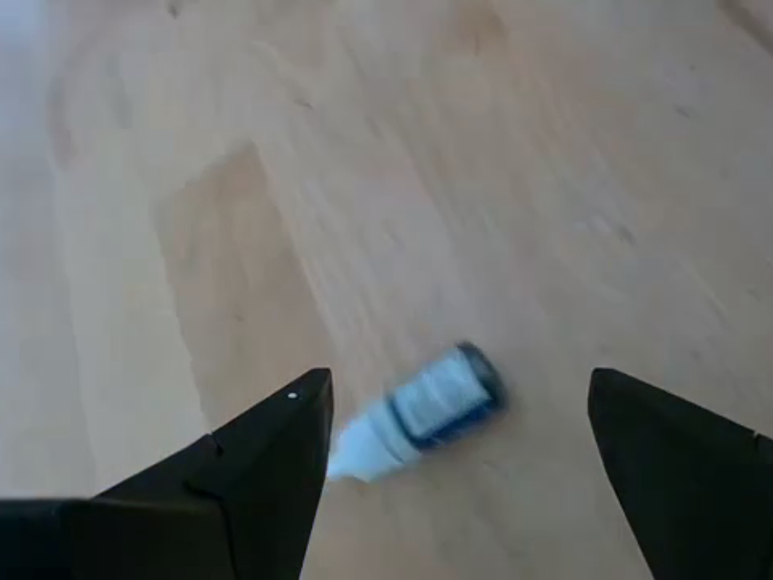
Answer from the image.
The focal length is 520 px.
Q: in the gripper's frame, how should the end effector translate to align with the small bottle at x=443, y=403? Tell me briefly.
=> Slide 2 millimetres left and 9 millimetres down.
